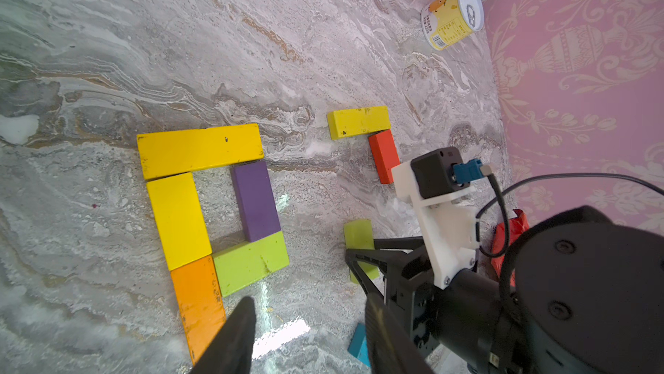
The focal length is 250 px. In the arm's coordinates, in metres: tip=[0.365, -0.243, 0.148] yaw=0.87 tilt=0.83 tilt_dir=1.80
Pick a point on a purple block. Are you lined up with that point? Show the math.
Purple block: pixel (258, 217)
Where the gripper would land, going straight down: (227, 257)
Gap right in the image ≈ 0.024 m
Gap up in the image ≈ 0.028 m
Image right, in the arm's axes = (cos(yaw), sin(yaw)) = (cos(0.87), sin(0.87)) = (0.645, 0.764)
Image up, in the arm's axes = (-sin(yaw), cos(yaw)) = (-0.764, 0.645)
Move = gap right * image right + gap up * image up = 0.024 * (0.645, 0.764) + 0.028 * (-0.764, 0.645) = (-0.006, 0.036) m
Target = tip + move = (0.365, -0.243) + (-0.006, 0.036) = (0.359, -0.207) m
Length of the move = sqrt((-0.006)^2 + 0.036^2) = 0.036 m
Lined up (within 0.02 m)? 0.036 >= 0.02, so no
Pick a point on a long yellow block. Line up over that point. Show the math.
Long yellow block: pixel (175, 153)
Where the gripper would land, going straight down: (227, 257)
Gap right in the image ≈ -0.041 m
Gap up in the image ≈ 0.072 m
Image right, in the arm's axes = (cos(yaw), sin(yaw)) = (cos(0.87), sin(0.87)) = (0.645, 0.764)
Image up, in the arm's axes = (-sin(yaw), cos(yaw)) = (-0.764, 0.645)
Move = gap right * image right + gap up * image up = -0.041 * (0.645, 0.764) + 0.072 * (-0.764, 0.645) = (-0.081, 0.015) m
Target = tip + move = (0.365, -0.243) + (-0.081, 0.015) = (0.284, -0.228) m
Length of the move = sqrt((-0.081)^2 + 0.015^2) = 0.082 m
Lined up before the move (within 0.02 m)? 0.082 >= 0.02, so no
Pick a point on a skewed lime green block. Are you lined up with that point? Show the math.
Skewed lime green block: pixel (248, 261)
Where the gripper would land, going straight down: (227, 257)
Gap right in the image ≈ 0.017 m
Gap up in the image ≈ -0.005 m
Image right, in the arm's axes = (cos(yaw), sin(yaw)) = (cos(0.87), sin(0.87)) = (0.645, 0.764)
Image up, in the arm's axes = (-sin(yaw), cos(yaw)) = (-0.764, 0.645)
Move = gap right * image right + gap up * image up = 0.017 * (0.645, 0.764) + (-0.005) * (-0.764, 0.645) = (0.015, 0.010) m
Target = tip + move = (0.365, -0.243) + (0.015, 0.010) = (0.380, -0.233) m
Length of the move = sqrt(0.015^2 + 0.010^2) = 0.018 m
Lined up (within 0.02 m)? 0.018 < 0.02, so yes
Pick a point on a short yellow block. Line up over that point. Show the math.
Short yellow block: pixel (363, 120)
Where the gripper would land, going straight down: (227, 257)
Gap right in the image ≈ 0.150 m
Gap up in the image ≈ 0.131 m
Image right, in the arm's axes = (cos(yaw), sin(yaw)) = (cos(0.87), sin(0.87)) = (0.645, 0.764)
Image up, in the arm's axes = (-sin(yaw), cos(yaw)) = (-0.764, 0.645)
Move = gap right * image right + gap up * image up = 0.150 * (0.645, 0.764) + 0.131 * (-0.764, 0.645) = (-0.003, 0.199) m
Target = tip + move = (0.365, -0.243) + (-0.003, 0.199) = (0.362, -0.044) m
Length of the move = sqrt((-0.003)^2 + 0.199^2) = 0.199 m
Lined up before the move (within 0.02 m)? 0.199 >= 0.02, so no
